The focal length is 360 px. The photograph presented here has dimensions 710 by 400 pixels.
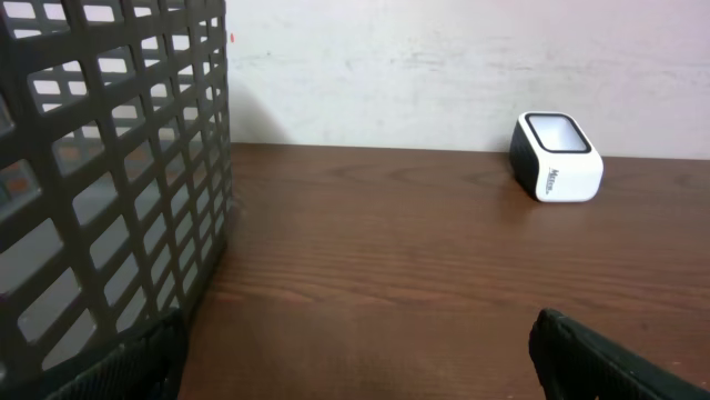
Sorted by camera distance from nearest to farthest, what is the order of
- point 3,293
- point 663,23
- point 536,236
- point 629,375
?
point 629,375
point 3,293
point 536,236
point 663,23

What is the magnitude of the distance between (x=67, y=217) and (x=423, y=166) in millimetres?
485

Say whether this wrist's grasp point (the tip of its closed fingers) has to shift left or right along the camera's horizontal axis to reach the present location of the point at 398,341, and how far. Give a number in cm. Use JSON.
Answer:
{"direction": "right", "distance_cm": 3.5}

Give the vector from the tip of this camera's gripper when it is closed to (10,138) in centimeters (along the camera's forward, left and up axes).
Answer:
(1.0, 10.2, 5.2)

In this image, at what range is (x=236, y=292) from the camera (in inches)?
12.95

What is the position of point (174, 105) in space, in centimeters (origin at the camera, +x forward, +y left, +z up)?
(21.3, 10.8, 5.7)

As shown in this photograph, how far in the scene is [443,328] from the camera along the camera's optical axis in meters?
0.303

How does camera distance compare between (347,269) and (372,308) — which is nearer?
(372,308)

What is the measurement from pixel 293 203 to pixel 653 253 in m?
0.420

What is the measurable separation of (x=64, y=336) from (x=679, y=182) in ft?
2.424

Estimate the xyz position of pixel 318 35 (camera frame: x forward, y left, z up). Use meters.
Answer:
(0.516, 0.055, 0.238)

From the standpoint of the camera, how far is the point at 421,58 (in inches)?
20.85

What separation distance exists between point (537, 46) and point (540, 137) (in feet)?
0.489

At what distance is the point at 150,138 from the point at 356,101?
412 millimetres

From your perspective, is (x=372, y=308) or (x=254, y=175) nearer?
(x=372, y=308)

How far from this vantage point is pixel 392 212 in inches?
17.61

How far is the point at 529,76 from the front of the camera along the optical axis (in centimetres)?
54.1

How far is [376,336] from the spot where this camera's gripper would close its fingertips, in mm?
214

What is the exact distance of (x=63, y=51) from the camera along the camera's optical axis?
0.123 metres

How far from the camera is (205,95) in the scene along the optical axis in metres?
0.267

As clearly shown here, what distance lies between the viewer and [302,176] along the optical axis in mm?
522

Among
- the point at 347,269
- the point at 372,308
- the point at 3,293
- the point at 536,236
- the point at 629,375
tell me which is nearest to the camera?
the point at 629,375

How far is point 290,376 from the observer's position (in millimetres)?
263

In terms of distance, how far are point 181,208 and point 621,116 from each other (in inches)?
25.68

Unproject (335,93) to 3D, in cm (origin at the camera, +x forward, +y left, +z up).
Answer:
(56.0, 3.4, 16.6)

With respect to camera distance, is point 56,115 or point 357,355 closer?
point 56,115

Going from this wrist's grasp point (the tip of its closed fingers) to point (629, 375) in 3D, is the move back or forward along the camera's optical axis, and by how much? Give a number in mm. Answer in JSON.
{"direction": "back", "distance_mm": 32}
